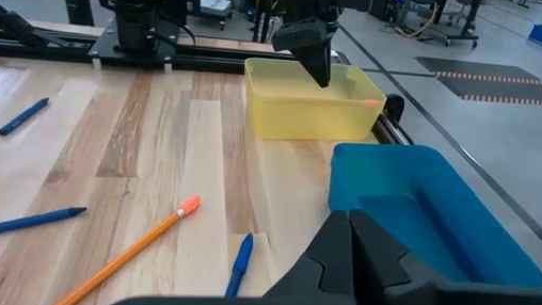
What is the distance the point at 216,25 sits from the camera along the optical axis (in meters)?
3.65

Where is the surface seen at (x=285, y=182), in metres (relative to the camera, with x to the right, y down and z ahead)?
(0.018, 0.035, 0.399)

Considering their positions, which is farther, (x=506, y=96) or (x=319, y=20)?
(x=506, y=96)

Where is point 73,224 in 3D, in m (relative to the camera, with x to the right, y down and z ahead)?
(-0.175, 0.064, 0.319)

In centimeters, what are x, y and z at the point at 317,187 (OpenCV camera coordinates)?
(5.5, 4.0, 39.8)

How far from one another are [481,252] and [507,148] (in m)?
2.46

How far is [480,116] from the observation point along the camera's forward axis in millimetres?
2646

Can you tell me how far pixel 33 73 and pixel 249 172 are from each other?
0.38m

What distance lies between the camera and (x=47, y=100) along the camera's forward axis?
1.557ft

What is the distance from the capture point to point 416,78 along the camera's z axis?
3.16m

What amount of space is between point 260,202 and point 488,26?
6.31 meters

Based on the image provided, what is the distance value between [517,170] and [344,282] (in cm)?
252.3

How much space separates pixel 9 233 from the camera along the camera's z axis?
30.3 cm

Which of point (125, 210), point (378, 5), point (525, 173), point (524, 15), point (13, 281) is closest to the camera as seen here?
point (13, 281)

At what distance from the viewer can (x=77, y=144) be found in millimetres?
412

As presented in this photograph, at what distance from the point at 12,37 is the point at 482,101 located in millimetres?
3258

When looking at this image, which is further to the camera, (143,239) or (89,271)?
(143,239)

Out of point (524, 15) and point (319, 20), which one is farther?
point (524, 15)

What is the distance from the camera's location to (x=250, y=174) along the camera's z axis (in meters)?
0.41

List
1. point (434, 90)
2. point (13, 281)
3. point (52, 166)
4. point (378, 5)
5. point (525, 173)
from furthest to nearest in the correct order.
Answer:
point (378, 5) → point (434, 90) → point (525, 173) → point (52, 166) → point (13, 281)

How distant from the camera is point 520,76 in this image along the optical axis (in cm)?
359.8

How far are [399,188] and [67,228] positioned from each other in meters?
0.34

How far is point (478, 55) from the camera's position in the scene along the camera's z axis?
4027 mm
